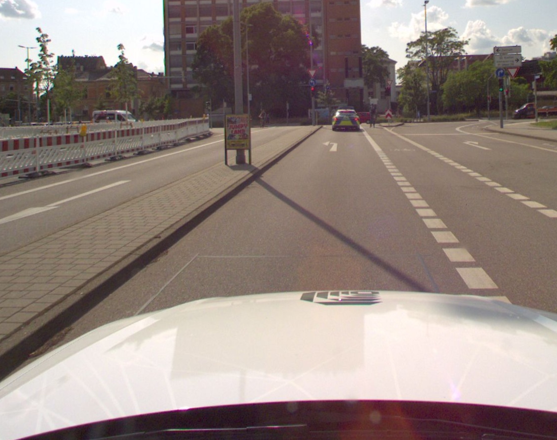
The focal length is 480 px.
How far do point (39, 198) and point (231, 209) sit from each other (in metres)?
4.27

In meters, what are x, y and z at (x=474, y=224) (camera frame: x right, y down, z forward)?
(2.60, 0.07, 6.25)

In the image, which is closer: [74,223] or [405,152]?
[74,223]

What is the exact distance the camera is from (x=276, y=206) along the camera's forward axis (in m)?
7.88

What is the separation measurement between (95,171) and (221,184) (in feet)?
20.8

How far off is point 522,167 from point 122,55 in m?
25.2

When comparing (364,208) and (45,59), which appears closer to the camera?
(364,208)

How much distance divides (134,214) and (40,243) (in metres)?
1.46

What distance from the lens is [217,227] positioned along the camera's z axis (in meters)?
6.73

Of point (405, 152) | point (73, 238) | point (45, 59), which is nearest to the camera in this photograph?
point (73, 238)

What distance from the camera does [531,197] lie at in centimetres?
792

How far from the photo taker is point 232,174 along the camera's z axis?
10.7 meters

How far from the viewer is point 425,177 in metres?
10.6

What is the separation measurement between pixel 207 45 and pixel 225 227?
74112 millimetres

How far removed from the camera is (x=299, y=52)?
75650 mm

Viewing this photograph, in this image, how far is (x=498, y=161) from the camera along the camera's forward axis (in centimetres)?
1294

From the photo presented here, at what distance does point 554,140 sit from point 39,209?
19344 mm

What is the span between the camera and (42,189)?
1117cm

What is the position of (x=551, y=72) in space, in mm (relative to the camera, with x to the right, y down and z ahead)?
(41342, -21273, 65732)

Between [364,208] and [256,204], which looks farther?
[256,204]

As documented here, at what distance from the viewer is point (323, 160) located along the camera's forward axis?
46.2ft

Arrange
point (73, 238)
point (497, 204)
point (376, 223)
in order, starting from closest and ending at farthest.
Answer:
point (73, 238)
point (376, 223)
point (497, 204)

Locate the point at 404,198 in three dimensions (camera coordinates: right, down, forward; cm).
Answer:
(218, -35, 819)
